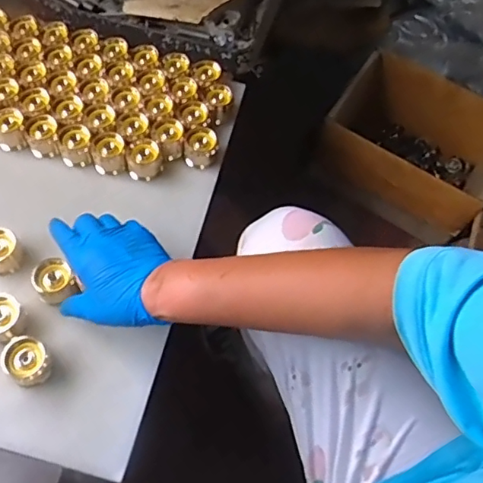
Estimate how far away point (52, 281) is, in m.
0.542
